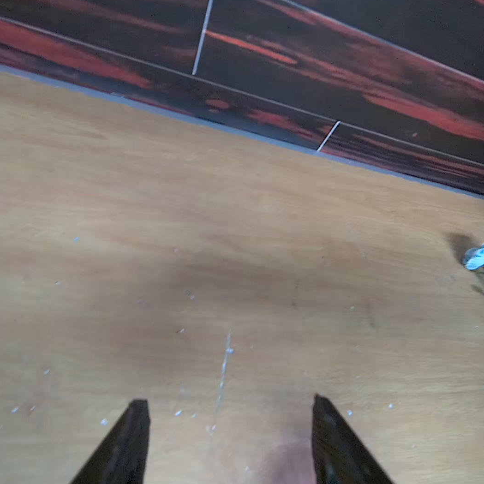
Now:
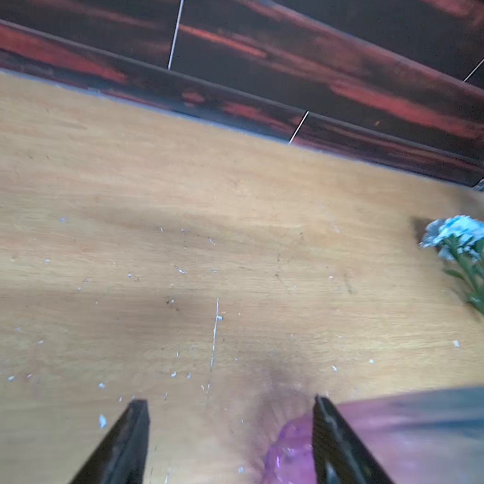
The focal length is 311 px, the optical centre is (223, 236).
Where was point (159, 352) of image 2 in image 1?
[165, 388]
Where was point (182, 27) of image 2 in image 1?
[208, 33]
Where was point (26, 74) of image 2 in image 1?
[50, 79]
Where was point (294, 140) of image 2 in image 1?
[322, 149]
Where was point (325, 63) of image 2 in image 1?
[360, 72]
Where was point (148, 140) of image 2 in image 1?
[168, 151]
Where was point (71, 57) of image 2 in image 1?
[94, 63]
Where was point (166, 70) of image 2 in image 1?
[191, 77]
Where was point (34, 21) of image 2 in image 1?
[58, 27]
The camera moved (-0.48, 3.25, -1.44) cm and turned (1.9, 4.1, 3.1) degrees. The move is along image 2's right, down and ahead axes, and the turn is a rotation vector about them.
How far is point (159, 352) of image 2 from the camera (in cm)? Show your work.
In image 1: (165, 388)
Lens distortion: small, but non-square pixels can throw off triangulation
Depth ≈ 23.9 cm
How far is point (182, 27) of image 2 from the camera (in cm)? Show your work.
In image 1: (208, 33)
Lens distortion: small, but non-square pixels can throw off triangulation
Depth ≈ 37.5 cm
